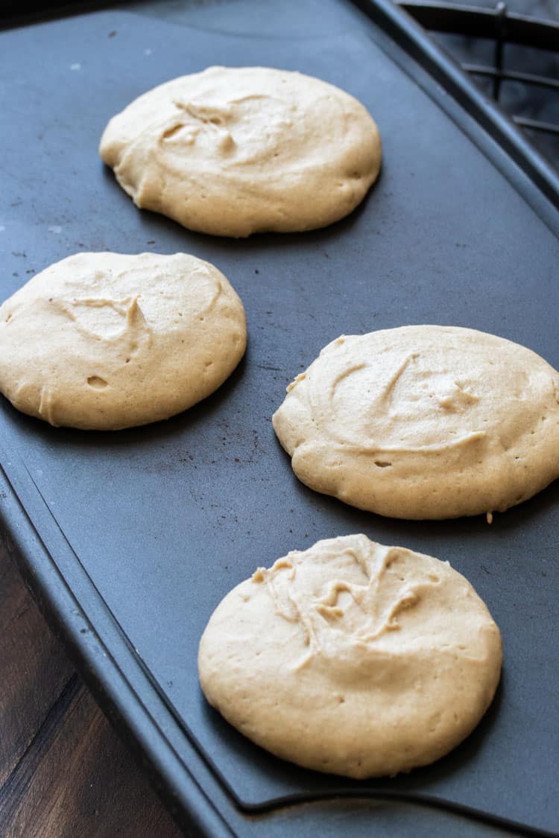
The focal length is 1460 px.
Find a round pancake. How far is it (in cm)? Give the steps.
Location: (352, 658)
Edge pixels: (199, 655), (500, 661)
Span in pixels = √((500 - 199)² + (661 - 655)²) = 301 px
Actual span ≈ 9.3 cm
Depth = focal length × actual span / span in pixels = 1460 × 9.3 / 301 = 45.1 cm
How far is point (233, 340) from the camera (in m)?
0.556
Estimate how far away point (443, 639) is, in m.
0.456
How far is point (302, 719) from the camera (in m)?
0.439
